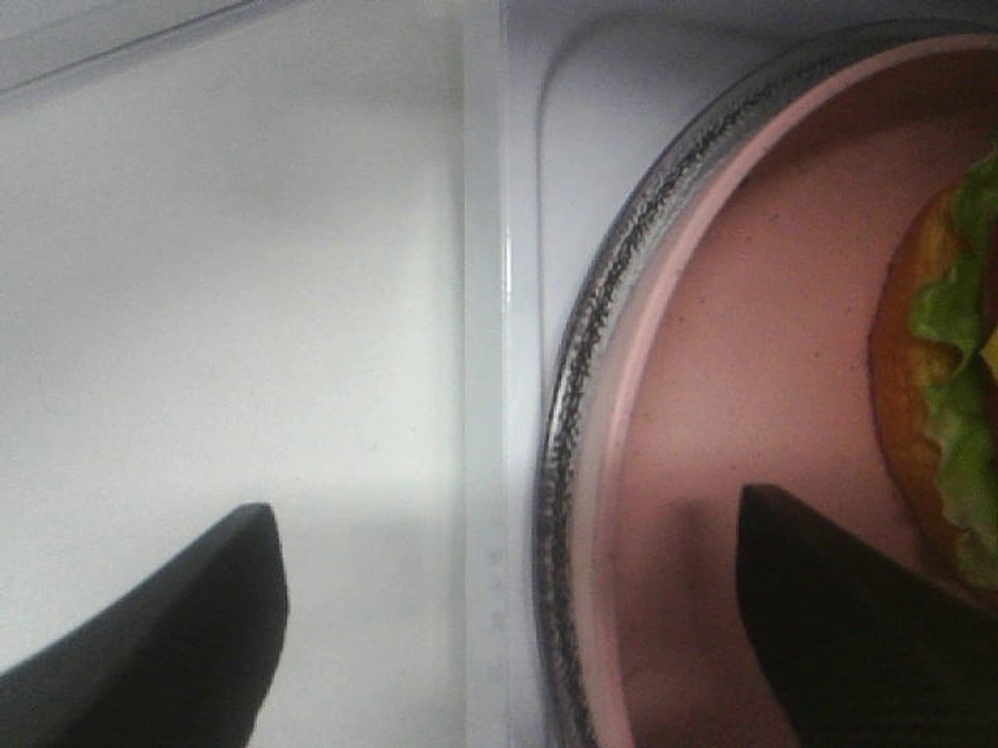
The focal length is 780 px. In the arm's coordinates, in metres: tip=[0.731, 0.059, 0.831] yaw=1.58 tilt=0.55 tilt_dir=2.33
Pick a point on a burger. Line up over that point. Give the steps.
Burger: at (933, 335)
Spot straight below the gripper: (362, 473)
Error right in the image: about 0.078 m
Error up in the image: about 0.033 m
Image right, in the arm's axes = (cos(yaw), sin(yaw)) = (cos(1.58), sin(1.58)) = (-0.009, 1.000)
Image up, in the arm's axes = (-sin(yaw), cos(yaw)) = (-1.000, -0.009)
Move = error right * image right + error up * image up = 0.078 * (-0.009, 1.000) + 0.033 * (-1.000, -0.009) = (-0.034, 0.078) m
Target = tip + move = (0.731, 0.059) + (-0.034, 0.078) = (0.697, 0.137) m
Length of the move = sqrt((-0.034)^2 + 0.078^2) = 0.085 m
Lined up to begin with (within 0.02 m)? 0.085 >= 0.02, so no
